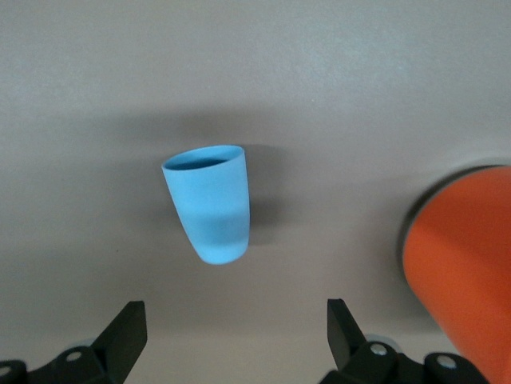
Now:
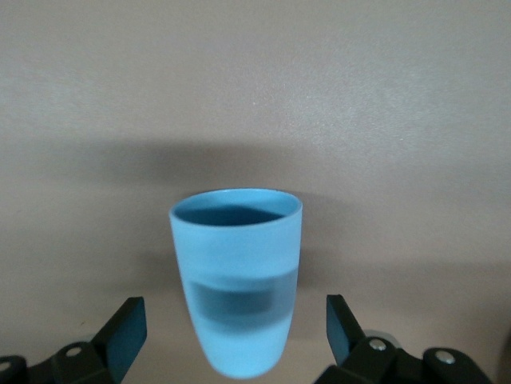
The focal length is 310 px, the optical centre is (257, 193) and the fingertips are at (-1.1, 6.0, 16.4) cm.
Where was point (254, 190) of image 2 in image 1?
[216, 146]
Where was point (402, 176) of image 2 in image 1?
[316, 125]
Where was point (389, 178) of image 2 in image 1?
[308, 128]
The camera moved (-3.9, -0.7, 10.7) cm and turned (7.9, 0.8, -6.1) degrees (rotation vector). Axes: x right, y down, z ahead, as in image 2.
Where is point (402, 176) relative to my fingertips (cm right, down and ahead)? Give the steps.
Same point in image 1: (316, 125)
Lens distortion: small
Corrected for the turn = (316, 125) rotated by (-7.9, -0.8, 6.1) degrees = (315, 175)
Parallax in x = 315 - 402 = -87 px
Pixels from centre = 315 - 257 = 58 px
Depth = (focal length · move right - pixels from centre · move ahead) / parallax = (310 · (-3.9) - 58 · 10.7) / (-87) = (-1209 - 620.6) / (-87) = -1829.6 / (-87) = 21.0 cm
Right of the camera = (x - centre x) · depth / focal length = (402 - 257) · 21.0 / 310 = 9.8 cm
Down from the camera = (y - centre y) · depth / focal length = (176 - 193) · 21.0 / 310 = -1.2 cm
Offset = (right, down, depth) - fingertips = (9.8, -1.2, 21.0) - (-1.1, 6.0, 16.4) = (10.9, -7.2, 4.6) cm
Would closing now pinch that exact spot? no
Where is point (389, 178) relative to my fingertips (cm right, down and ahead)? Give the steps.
Same point in image 1: (308, 128)
Lens distortion: small
Corrected for the turn = (308, 128) rotated by (-7.9, -0.8, 6.1) degrees = (307, 177)
Parallax in x = 307 - 389 = -82 px
Pixels from centre = 307 - 257 = 50 px
Depth = (focal length · move right - pixels from centre · move ahead) / parallax = (310 · (-3.9) - 50 · 10.7) / (-82) = (-1209 - 535) / (-82) = -1744 / (-82) = 21.3 cm
Right of the camera = (x - centre x) · depth / focal length = (389 - 257) · 21.3 / 310 = 9.1 cm
Down from the camera = (y - centre y) · depth / focal length = (178 - 193) · 21.3 / 310 = -1.0 cm
Offset = (right, down, depth) - fingertips = (9.1, -1.0, 21.3) - (-1.1, 6.0, 16.4) = (10.2, -7.0, 4.9) cm
Would closing now pinch that exact spot? no
